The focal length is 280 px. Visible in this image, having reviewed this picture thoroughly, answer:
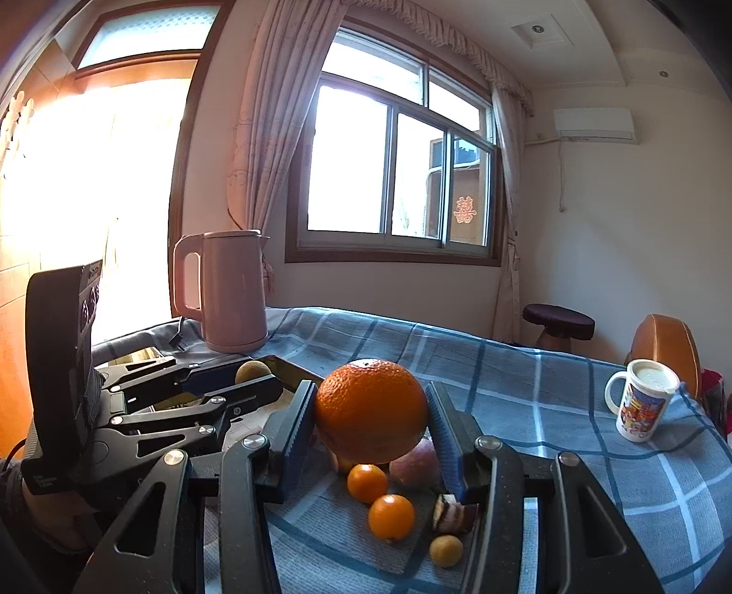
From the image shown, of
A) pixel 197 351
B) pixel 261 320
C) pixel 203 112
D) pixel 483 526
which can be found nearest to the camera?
pixel 483 526

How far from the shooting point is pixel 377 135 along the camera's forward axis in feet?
4.66

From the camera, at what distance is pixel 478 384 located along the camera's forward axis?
401mm

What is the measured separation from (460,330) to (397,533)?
207.2 centimetres

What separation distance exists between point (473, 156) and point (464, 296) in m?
1.18

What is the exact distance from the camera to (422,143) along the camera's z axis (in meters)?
1.62

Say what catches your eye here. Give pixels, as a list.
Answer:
- tiny yellowish round fruit (446, 551)

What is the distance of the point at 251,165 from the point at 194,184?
262mm

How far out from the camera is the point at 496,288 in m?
2.29

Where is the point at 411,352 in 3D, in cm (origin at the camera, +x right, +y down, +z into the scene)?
(7.2, 6.3, 47.1)

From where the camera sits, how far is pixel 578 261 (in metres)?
1.86

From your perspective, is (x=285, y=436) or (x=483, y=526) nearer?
(x=483, y=526)

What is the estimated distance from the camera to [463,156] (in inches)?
73.74

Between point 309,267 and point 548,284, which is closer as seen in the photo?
point 309,267

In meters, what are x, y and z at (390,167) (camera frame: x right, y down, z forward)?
(0.126, -0.867, 1.487)

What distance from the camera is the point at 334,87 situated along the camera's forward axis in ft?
3.81

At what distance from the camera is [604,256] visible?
164.5 centimetres

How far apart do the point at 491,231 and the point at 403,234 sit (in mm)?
926
